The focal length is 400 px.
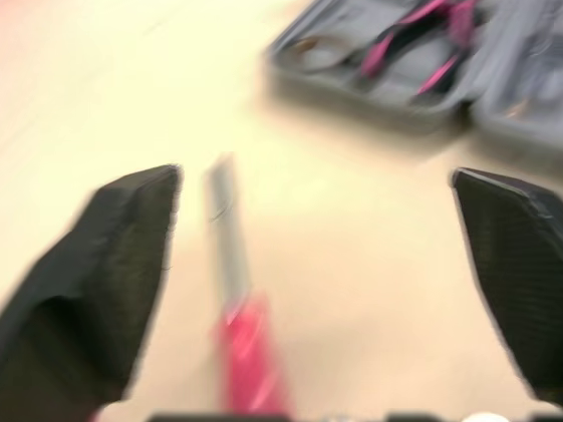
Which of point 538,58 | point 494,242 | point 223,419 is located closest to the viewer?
point 223,419

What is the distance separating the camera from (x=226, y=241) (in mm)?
213

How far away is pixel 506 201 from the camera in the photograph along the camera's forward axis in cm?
7.4

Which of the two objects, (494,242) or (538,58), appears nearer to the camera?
(494,242)

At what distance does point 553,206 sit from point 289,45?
9.72 inches

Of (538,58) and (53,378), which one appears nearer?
(53,378)

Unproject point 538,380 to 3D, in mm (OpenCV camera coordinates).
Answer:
(45, 30, 67)

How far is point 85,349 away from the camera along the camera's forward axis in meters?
0.064

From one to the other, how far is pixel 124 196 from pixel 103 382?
0.105 feet

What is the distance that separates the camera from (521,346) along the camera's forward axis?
2.79 inches

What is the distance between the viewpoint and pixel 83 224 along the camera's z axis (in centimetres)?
6.5

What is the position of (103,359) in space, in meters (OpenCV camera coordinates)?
(-0.029, 0.024, 0.066)

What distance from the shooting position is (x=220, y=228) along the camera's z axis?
8.68 inches

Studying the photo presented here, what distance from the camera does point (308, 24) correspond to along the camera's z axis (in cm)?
28.6

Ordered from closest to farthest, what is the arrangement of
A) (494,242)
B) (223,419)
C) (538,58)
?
(223,419) < (494,242) < (538,58)

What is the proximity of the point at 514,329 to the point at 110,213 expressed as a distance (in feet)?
0.249

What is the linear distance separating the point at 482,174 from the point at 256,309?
122 mm

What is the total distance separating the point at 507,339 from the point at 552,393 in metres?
0.012

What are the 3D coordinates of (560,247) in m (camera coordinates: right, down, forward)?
(0.045, 0.006, 0.061)

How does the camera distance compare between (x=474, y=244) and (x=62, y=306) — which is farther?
(x=474, y=244)

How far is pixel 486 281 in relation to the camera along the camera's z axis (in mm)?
82

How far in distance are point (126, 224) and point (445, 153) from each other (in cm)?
19.1

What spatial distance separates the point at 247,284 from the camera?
0.629 ft
